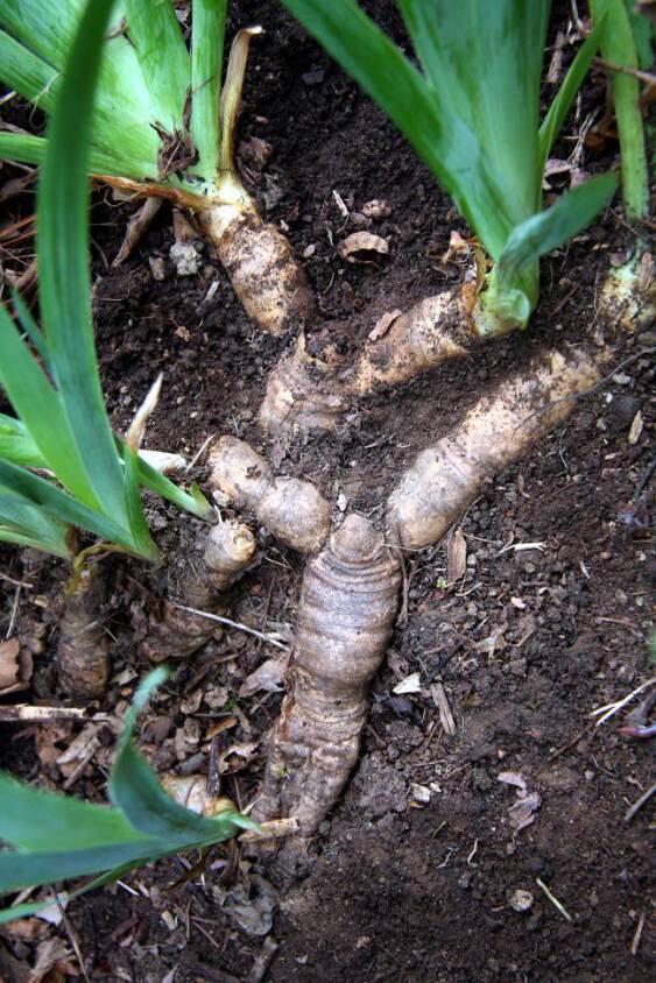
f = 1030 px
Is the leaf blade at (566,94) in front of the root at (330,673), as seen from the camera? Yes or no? Yes.
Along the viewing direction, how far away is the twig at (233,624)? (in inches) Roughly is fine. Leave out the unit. 16
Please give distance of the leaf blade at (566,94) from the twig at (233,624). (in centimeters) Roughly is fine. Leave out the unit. 23
